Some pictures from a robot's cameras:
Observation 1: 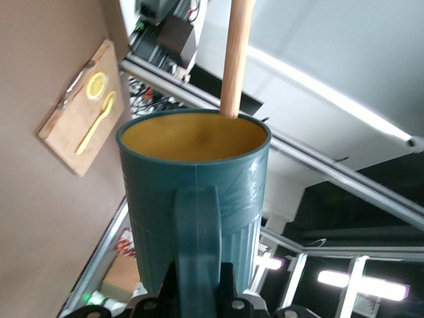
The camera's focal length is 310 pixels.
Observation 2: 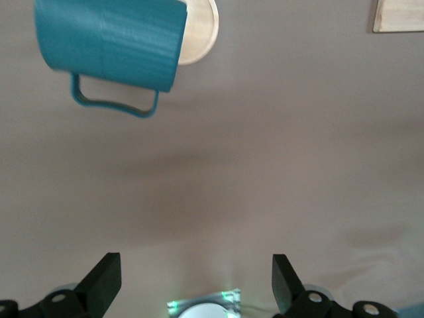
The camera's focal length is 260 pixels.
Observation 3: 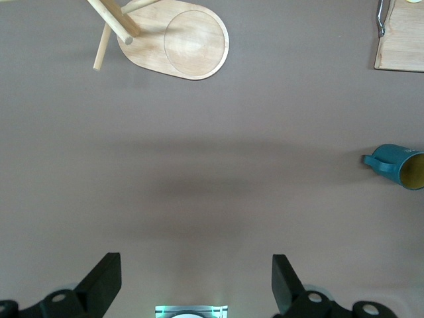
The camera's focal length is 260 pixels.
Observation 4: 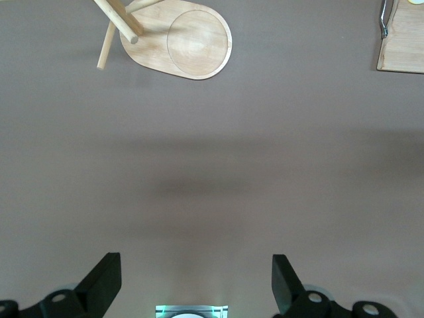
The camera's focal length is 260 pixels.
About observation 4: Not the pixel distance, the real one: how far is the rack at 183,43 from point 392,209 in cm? 63.1
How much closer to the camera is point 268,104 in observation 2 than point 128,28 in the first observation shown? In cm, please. 20.5
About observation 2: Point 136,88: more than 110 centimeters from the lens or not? No.
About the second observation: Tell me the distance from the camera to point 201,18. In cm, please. 42.7
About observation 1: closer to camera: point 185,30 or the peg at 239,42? peg at 239,42
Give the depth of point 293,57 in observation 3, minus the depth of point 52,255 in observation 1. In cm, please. -51.0
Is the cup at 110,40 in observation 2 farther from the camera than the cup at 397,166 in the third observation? No.
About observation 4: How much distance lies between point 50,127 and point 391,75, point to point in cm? 73.5
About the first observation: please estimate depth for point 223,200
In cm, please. 13.9
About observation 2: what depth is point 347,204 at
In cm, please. 66.1
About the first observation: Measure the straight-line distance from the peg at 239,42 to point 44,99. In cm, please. 46.5
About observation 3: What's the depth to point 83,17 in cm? 48.9
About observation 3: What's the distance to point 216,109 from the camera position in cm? 54.8
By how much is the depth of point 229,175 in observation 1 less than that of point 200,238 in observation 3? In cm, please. 49.8
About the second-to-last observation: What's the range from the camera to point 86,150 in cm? 55.9
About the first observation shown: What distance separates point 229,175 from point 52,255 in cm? 109.3
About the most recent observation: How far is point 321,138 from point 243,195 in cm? 21.9
